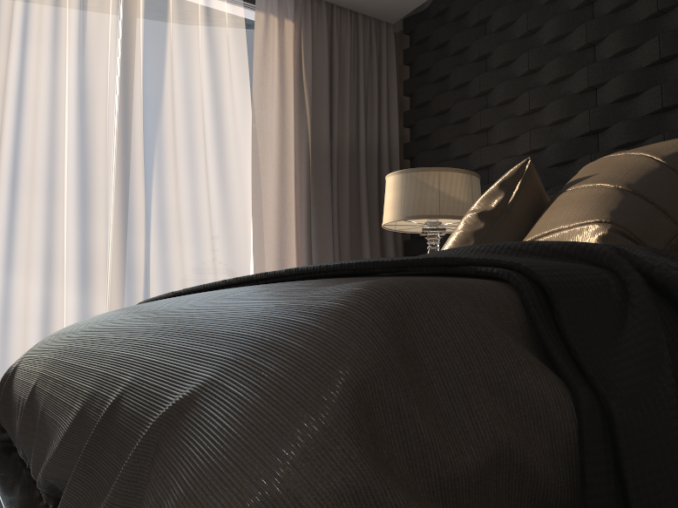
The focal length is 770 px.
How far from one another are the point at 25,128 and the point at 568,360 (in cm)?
337

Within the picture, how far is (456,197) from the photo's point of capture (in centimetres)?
324

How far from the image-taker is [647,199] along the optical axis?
1719mm

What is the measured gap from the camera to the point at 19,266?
11.5ft

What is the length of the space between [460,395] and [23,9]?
143 inches

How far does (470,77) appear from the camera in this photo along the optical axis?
4081mm

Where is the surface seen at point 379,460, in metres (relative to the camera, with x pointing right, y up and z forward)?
(0.03, -0.15, 0.55)

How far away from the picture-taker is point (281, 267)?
166 inches

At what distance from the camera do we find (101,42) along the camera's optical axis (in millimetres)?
3779

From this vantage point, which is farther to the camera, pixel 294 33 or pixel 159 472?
pixel 294 33

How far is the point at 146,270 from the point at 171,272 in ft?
0.43

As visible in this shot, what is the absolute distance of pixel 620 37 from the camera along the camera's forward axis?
10.1 ft

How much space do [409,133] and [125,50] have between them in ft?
5.72

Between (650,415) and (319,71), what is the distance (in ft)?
13.3

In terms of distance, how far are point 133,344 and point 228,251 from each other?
3192mm

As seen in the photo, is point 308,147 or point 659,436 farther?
point 308,147

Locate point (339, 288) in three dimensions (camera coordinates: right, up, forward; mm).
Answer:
(1, -32, 715)

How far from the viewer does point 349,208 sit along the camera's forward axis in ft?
14.7

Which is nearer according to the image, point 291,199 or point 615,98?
point 615,98

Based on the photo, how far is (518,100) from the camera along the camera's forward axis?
3.69 m

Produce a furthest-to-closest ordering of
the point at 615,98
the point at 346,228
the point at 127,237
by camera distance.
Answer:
the point at 346,228
the point at 127,237
the point at 615,98

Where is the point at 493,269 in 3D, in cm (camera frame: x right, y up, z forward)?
(15, -2, 74)

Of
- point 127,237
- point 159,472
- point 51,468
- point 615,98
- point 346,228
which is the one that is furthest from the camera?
point 346,228
